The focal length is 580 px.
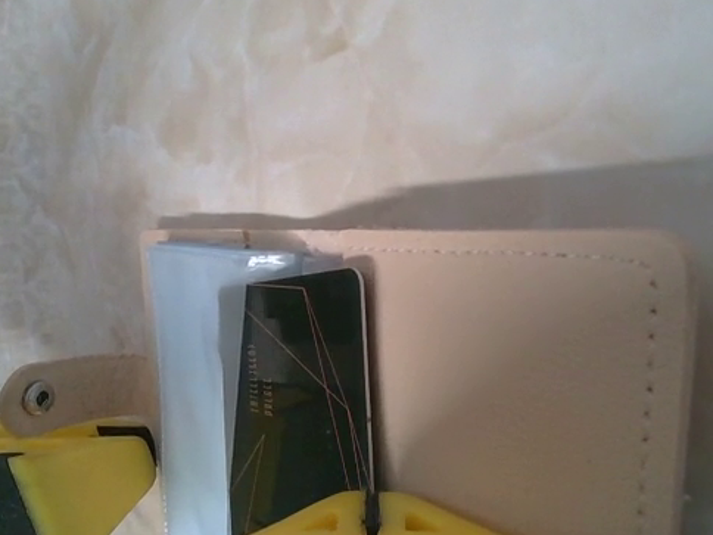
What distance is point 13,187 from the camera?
12.23 inches

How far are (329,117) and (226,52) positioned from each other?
0.148ft

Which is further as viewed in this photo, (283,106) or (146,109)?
(146,109)

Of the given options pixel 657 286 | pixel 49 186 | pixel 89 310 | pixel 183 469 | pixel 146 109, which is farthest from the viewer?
pixel 49 186

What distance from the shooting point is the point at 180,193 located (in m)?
0.172

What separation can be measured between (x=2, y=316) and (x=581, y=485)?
1.207 feet

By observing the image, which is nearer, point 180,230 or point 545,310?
point 545,310

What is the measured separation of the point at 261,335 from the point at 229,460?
3.5 cm

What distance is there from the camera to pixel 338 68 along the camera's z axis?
119 millimetres

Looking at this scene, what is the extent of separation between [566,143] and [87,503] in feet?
0.480

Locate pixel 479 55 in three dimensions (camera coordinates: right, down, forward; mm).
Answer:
(20, -34, 94)

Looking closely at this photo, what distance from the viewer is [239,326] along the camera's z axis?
0.428ft

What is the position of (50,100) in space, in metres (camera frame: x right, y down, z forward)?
(-0.131, -0.071, 0.256)

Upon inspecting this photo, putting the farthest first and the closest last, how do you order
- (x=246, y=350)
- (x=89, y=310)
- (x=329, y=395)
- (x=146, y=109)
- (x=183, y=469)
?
1. (x=89, y=310)
2. (x=146, y=109)
3. (x=183, y=469)
4. (x=246, y=350)
5. (x=329, y=395)

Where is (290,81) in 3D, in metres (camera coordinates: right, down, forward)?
(-0.014, -0.041, 0.131)

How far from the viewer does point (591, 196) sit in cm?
8.1

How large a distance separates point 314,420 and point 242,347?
29 mm

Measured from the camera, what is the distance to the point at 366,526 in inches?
3.01

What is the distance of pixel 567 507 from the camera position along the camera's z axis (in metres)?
0.077

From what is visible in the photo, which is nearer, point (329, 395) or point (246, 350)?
point (329, 395)

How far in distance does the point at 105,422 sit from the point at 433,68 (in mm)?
148

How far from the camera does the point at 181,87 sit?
0.552ft

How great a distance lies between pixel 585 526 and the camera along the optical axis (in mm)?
75
